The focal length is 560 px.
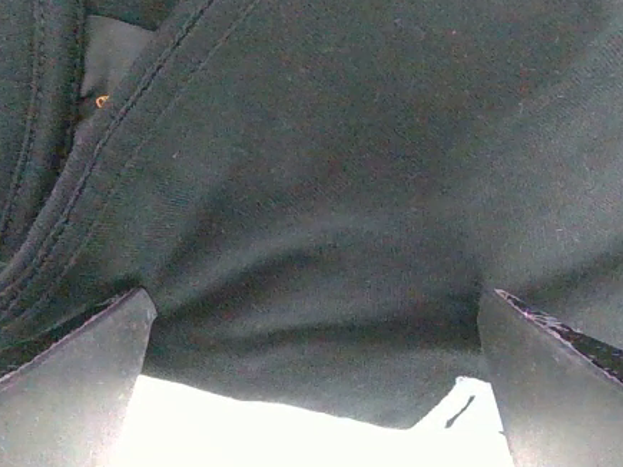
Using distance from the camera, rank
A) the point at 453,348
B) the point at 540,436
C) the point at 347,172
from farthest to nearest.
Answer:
the point at 453,348, the point at 347,172, the point at 540,436

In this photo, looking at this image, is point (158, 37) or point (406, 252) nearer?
point (158, 37)

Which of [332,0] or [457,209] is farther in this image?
[457,209]

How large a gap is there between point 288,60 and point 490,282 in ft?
0.26

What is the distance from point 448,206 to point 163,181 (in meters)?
0.07

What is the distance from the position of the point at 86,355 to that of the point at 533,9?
0.12 meters

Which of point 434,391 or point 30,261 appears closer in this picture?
point 30,261

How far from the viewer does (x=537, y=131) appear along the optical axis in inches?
5.20

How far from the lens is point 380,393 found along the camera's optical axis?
0.17 m

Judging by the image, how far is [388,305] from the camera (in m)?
0.15

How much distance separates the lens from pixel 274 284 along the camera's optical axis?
0.14 meters

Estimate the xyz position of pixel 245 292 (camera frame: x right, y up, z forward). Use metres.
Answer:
(-0.017, -0.015, 0.144)

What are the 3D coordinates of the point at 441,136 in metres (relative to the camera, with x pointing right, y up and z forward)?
(0.030, 0.023, 0.131)

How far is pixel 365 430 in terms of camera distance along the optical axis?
0.596ft

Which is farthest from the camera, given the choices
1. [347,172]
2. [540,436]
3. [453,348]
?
[453,348]

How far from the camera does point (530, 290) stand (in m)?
0.15

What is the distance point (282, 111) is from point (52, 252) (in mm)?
59

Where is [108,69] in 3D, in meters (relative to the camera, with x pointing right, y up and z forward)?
(-0.047, 0.038, 0.130)

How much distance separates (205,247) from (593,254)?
102 millimetres

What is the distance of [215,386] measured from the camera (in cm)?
15.4

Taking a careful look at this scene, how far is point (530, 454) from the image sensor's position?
0.11 metres

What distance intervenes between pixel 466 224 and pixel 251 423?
9.2 centimetres

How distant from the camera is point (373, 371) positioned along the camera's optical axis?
161 mm
